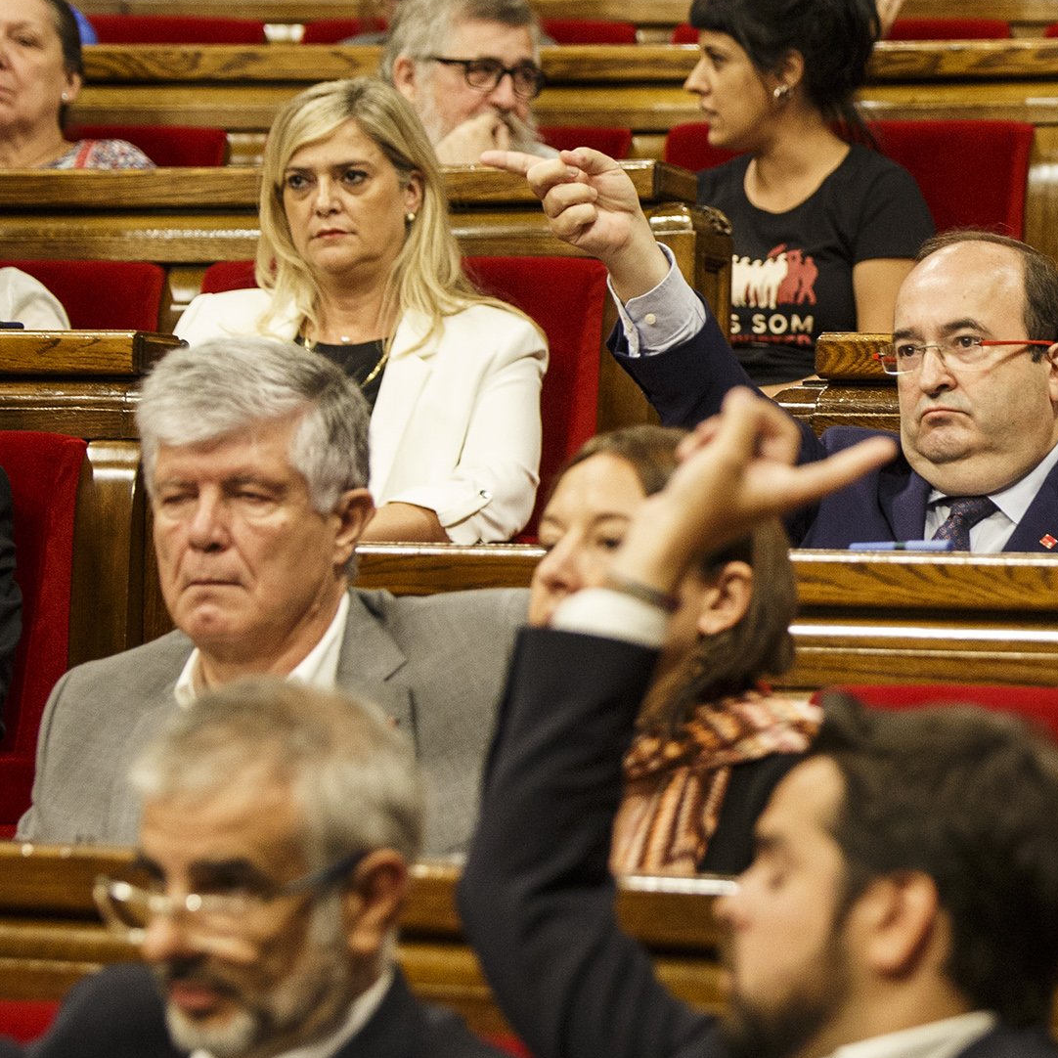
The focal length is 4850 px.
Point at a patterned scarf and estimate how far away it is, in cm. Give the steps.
Pixel: (697, 777)
Endpoints: (613, 859), (788, 695)
Size in pixels = sqrt((788 - 613)^2 + (859 - 695)^2) = 240 px
Actual size: about 19.1 cm
Depth = focal length * actual size / size in pixels = 4850 * 19.1 / 240 = 386.0 cm
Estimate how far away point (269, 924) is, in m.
3.359
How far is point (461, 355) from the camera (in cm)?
533.6
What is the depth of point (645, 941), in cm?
349.5
